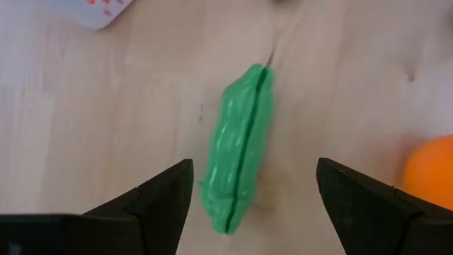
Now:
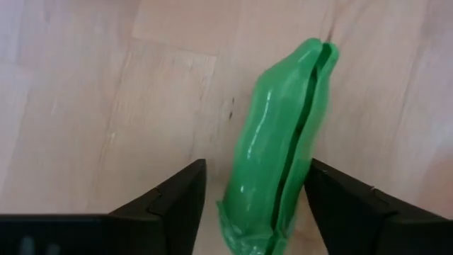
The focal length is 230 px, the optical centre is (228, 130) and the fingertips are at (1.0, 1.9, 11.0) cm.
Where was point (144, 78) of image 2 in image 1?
[136, 96]
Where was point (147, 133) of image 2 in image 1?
[141, 136]
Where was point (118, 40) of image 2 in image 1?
[115, 69]
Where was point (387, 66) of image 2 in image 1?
[316, 75]
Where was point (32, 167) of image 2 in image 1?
[59, 168]
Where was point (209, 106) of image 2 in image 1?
[184, 113]
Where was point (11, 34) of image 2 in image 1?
[39, 70]
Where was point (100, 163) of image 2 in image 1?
[108, 161]
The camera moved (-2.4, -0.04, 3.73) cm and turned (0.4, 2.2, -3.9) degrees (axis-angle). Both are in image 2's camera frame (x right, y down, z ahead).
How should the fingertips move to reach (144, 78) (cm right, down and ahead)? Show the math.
Same point in image 1: (136, 96)
Lens distortion: small
Without the rotation = (136, 96) rotated by (-0.4, -2.2, 3.9) degrees = (128, 91)
Shift in x = 128 - 144 = -16 px
Pixels from centre = 128 - 228 = -100 px
Depth = (focal length * move right - pixels from centre * move ahead) / shift = (230 * (-2.4) - (-100) * 3.73) / (-16) = (-552 - (-373)) / (-16) = -179 / (-16) = 11.2 cm
Right of the camera = (x - centre x) * depth / focal length = (144 - 228) * 11.2 / 230 = -4.1 cm
Down from the camera = (y - centre y) * depth / focal length = (78 - 130) * 11.2 / 230 = -2.5 cm
Offset = (right, down, depth) - fingertips = (-4.1, -2.5, 11.2) - (1.0, 1.9, 11.0) = (-5.1, -4.4, 0.2) cm
Between the fingers? no
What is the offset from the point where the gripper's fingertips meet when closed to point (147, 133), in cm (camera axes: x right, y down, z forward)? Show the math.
Same point in image 1: (141, 136)
Lens distortion: small
Without the rotation = (141, 136) rotated by (-0.4, -2.2, 3.9) degrees = (130, 131)
Shift in x = 130 - 147 = -17 px
Pixels from centre = 130 - 228 = -98 px
Depth = (focal length * move right - pixels from centre * move ahead) / shift = (230 * (-2.4) - (-98) * 3.73) / (-17) = (-552 - (-365.54)) / (-17) = -186.46 / (-17) = 11.0 cm
Right of the camera = (x - centre x) * depth / focal length = (147 - 228) * 11.0 / 230 = -3.9 cm
Down from the camera = (y - centre y) * depth / focal length = (133 - 130) * 11.0 / 230 = 0.1 cm
Offset = (right, down, depth) - fingertips = (-3.9, 0.1, 11.0) - (1.0, 1.9, 11.0) = (-4.9, -1.8, 0.0) cm
Between the fingers? maybe
